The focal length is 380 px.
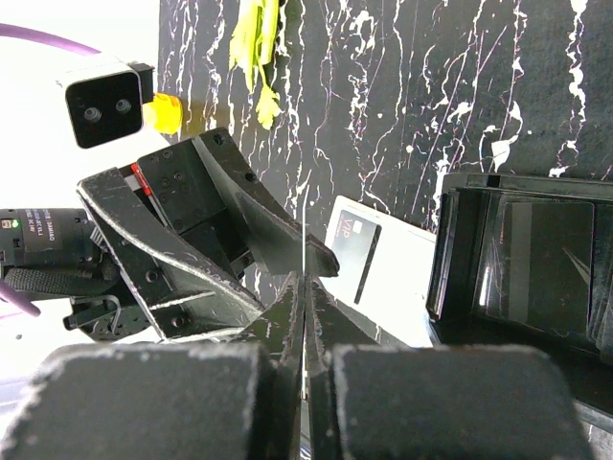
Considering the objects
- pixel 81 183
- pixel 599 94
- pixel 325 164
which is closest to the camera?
pixel 81 183

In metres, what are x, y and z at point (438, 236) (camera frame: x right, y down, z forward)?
(0.096, 0.002, 0.282)

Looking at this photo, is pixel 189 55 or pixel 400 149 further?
pixel 189 55

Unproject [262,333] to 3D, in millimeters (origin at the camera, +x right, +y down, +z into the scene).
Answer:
(-11, 23, 86)

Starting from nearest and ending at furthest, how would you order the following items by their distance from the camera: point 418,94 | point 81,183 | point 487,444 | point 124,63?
point 487,444, point 81,183, point 124,63, point 418,94

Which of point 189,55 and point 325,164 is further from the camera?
point 189,55

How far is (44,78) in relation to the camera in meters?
0.650

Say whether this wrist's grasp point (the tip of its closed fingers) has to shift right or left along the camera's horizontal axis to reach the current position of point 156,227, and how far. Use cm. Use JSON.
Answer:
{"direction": "left", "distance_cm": 7.5}

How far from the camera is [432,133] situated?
0.323m

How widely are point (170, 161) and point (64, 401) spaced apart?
21.2 cm

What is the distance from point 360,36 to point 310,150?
12.8cm

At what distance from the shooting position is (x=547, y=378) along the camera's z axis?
3.3 centimetres

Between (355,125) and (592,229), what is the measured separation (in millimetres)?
227

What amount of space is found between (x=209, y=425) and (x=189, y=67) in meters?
0.709

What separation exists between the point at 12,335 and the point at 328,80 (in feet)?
1.247

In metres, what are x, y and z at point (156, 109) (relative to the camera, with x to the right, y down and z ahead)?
(-0.263, -0.213, 0.638)

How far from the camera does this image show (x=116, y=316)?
1.006 feet

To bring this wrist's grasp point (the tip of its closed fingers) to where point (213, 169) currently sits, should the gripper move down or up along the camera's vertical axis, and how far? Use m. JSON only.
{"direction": "up", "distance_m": 0.060}

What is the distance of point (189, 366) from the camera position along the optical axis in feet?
0.111

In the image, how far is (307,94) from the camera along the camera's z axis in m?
0.434

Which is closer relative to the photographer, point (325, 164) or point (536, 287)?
point (536, 287)

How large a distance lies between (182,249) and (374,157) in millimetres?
239

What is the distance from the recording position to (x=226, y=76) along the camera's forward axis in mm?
559

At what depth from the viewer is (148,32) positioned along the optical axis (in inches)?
29.47

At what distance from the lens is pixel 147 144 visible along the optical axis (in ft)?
2.564

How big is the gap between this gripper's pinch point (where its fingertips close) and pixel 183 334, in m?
0.097

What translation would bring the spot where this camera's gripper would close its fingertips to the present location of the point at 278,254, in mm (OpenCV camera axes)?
(-17, -7, 76)
